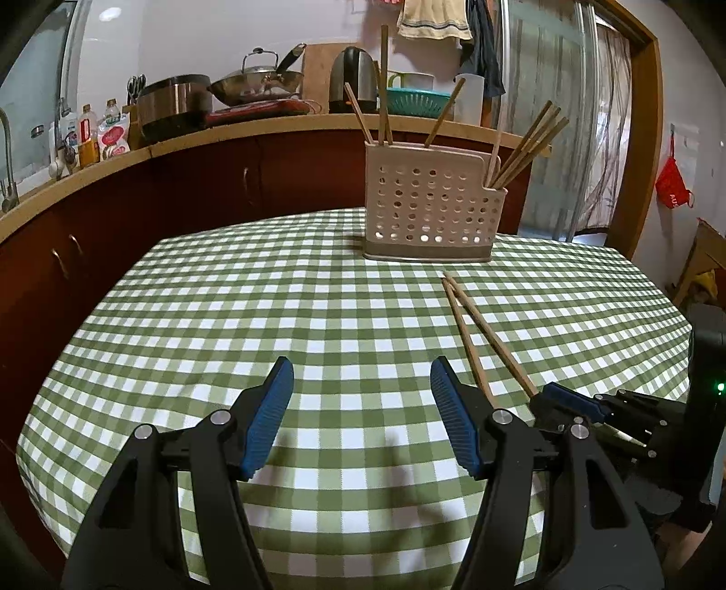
- Need depth of the point at (549, 345) from the camera. (in metres) Leave out the unit.
= 0.235
- What's the camera's distance to the point at (322, 208) in metres? Leave out the unit.
= 0.704
- How far back from the lens is the point at (374, 235) in metres? Leave out the unit.
= 0.347
- Quick sanity check: the point at (559, 320) more than 0.2 metres out from the camera? Return a boolean.
= True
- Depth of the point at (452, 299) from the viewer in metres? Leave out the unit.
= 0.291
